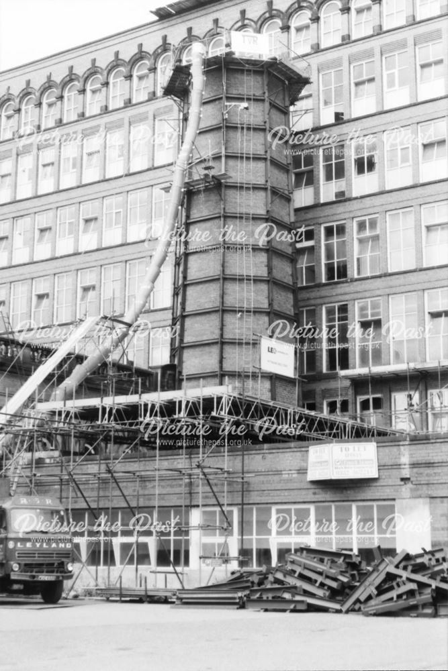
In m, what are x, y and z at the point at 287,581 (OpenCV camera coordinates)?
(1.49, 5.76, 22.08)

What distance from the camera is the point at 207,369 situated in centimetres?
3728

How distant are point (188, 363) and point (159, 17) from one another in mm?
22059

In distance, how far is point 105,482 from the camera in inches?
1236

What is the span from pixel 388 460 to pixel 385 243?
1731 centimetres

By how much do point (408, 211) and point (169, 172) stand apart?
43.5ft

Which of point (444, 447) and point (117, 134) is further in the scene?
point (117, 134)

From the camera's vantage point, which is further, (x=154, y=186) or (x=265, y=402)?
(x=154, y=186)

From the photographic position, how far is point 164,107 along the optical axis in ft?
163

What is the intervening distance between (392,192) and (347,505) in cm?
1919

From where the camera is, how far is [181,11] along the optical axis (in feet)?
163

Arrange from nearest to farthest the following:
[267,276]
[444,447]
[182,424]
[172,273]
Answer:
[444,447] < [182,424] < [267,276] < [172,273]

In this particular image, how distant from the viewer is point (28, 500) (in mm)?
25500

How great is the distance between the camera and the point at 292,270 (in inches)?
1583

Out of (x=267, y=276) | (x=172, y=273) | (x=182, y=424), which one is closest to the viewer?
(x=182, y=424)

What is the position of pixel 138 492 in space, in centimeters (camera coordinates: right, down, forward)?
(-265, 489, 2925)

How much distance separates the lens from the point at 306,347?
4269 cm

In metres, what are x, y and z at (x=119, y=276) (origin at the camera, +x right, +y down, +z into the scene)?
(-5.41, -3.05, 49.00)

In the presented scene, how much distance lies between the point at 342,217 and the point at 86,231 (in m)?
15.1

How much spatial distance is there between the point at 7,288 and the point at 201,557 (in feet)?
96.4

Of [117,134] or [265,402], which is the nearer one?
[265,402]

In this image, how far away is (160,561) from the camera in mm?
29672

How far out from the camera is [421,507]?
26.0 meters
